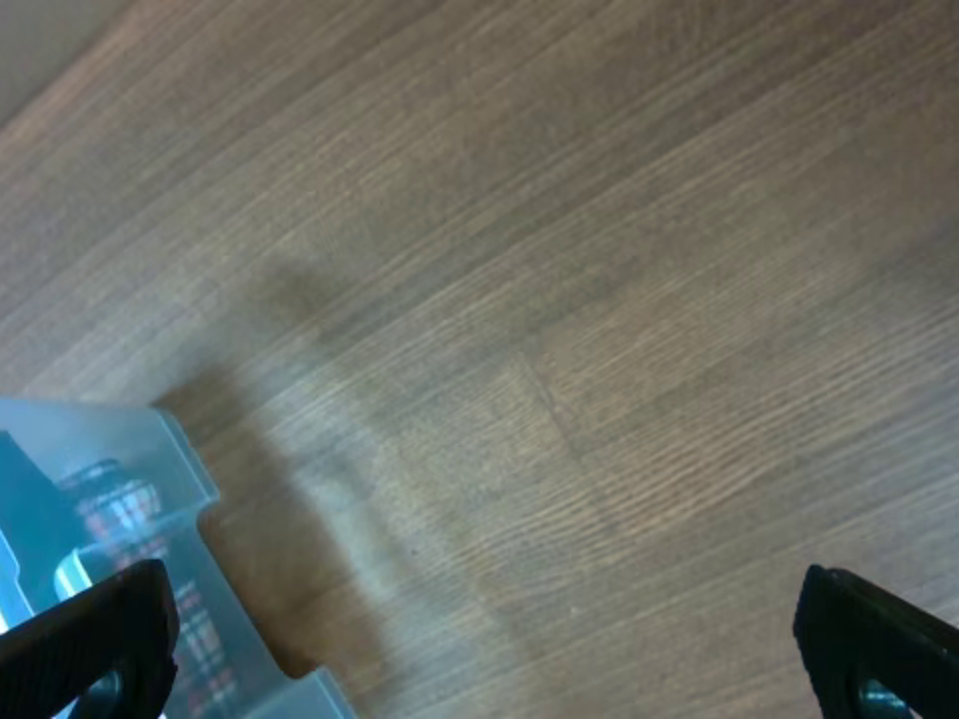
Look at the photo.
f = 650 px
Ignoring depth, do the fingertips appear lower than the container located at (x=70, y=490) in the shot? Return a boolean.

True.

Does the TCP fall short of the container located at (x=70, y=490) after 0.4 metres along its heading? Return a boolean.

false

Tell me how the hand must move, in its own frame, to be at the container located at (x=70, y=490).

It's 19.6 centimetres left, 10.5 centimetres down and 16.7 centimetres forward in the gripper's frame.

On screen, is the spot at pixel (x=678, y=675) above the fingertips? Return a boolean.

False.

